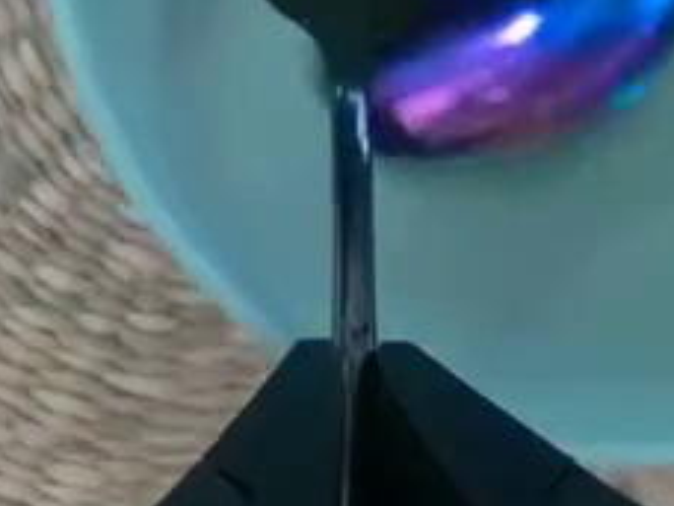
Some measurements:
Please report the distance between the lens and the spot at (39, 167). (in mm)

201

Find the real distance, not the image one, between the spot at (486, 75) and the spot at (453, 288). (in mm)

40

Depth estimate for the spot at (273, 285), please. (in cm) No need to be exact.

14

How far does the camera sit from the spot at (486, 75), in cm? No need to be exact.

18

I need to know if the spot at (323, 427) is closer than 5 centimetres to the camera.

No

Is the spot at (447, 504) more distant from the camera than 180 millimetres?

No

